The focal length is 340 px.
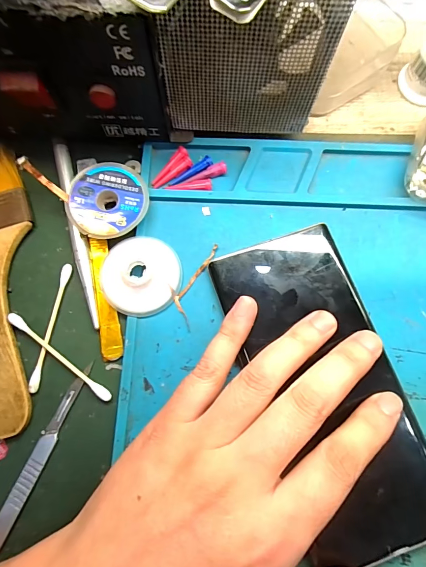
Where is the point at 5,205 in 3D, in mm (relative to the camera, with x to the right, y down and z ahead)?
(-120, -45, 193)

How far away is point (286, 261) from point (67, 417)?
0.144 metres

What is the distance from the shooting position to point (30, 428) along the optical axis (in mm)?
176

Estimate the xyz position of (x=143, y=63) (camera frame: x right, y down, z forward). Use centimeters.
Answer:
(-3.1, -9.9, 15.0)

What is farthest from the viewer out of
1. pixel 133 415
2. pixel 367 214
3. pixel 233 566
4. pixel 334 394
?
pixel 367 214

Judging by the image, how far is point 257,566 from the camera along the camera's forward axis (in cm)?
11.8

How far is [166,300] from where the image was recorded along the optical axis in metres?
0.184

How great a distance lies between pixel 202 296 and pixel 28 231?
109 mm

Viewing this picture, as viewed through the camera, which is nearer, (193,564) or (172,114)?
(193,564)

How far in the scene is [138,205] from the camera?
18.9 centimetres

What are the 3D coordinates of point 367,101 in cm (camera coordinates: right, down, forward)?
(10.2, -12.0, 22.1)

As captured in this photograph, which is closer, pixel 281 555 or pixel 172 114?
pixel 281 555

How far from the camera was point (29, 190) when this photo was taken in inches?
7.88

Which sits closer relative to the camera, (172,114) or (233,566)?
(233,566)

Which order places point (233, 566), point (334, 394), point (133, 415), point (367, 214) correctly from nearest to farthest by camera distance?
point (233, 566)
point (334, 394)
point (133, 415)
point (367, 214)

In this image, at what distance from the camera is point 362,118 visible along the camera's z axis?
219 mm

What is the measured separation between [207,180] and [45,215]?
9.9 centimetres

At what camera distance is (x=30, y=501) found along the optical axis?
0.168m

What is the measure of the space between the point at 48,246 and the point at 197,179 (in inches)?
3.77

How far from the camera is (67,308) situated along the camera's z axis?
189mm

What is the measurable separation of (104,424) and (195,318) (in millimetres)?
74

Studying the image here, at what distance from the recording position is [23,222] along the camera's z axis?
19.2cm
